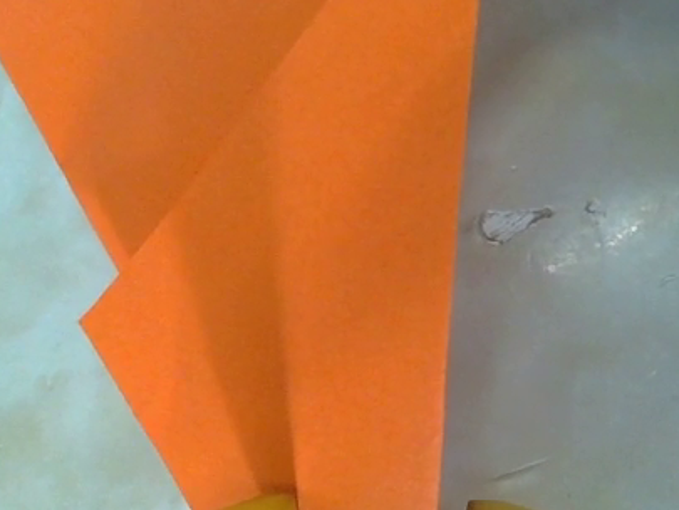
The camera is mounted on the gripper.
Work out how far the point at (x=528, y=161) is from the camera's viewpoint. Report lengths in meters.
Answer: Maybe 0.114 meters.
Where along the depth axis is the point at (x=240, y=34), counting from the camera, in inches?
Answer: The camera is 4.6 inches from the point at (x=240, y=34).
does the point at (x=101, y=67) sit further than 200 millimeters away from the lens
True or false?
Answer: false
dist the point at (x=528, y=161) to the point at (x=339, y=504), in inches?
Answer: Roughly 2.6 inches in a straight line.
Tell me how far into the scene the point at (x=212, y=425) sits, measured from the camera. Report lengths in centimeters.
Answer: 10.6 centimeters or so.
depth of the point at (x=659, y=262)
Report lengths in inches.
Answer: Roughly 4.3 inches from the viewpoint.
